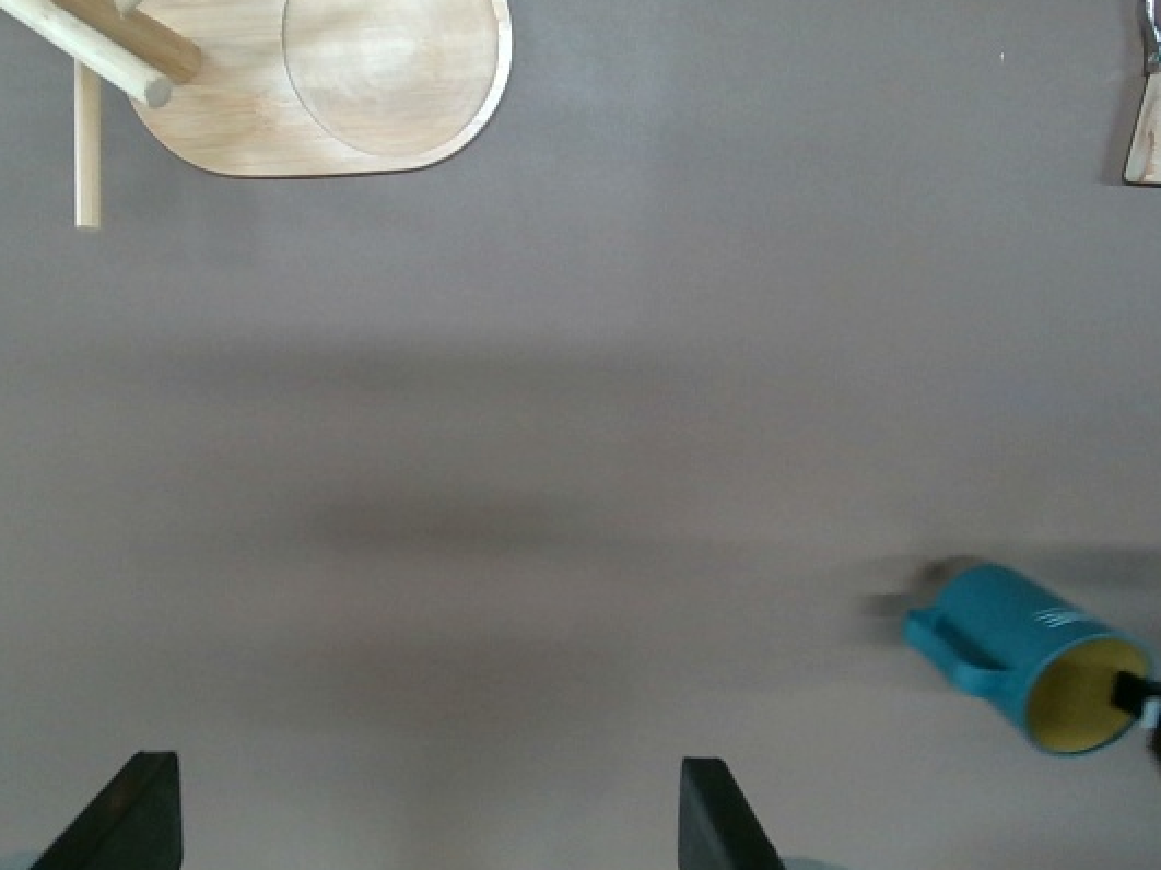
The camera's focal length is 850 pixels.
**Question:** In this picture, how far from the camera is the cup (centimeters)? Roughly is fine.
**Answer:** ~47cm.

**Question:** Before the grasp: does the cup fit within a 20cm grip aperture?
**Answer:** Yes.

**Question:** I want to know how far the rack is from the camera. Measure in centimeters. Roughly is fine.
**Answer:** ~47cm.

